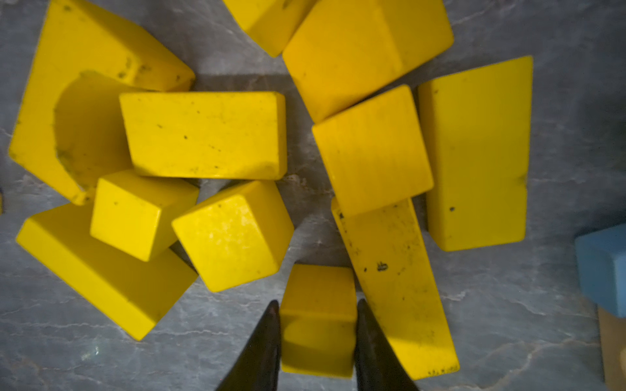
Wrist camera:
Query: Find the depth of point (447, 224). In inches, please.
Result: The camera is 3.3 in from point (447, 224).
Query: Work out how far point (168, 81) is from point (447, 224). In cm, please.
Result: Around 11.4 cm.
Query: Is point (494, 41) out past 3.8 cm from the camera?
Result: Yes.
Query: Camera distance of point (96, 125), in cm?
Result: That's 8.2 cm.
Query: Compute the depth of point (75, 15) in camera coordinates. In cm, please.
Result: Somewhere near 6.3 cm.
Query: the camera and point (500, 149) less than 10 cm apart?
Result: Yes.
